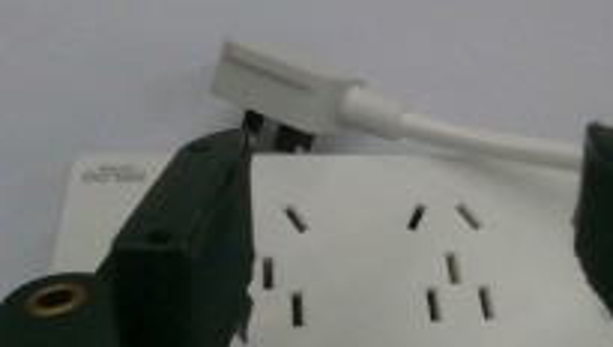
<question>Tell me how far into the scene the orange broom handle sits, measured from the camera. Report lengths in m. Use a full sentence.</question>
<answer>I can't tell, because I don't see any orange broom handle.</answer>
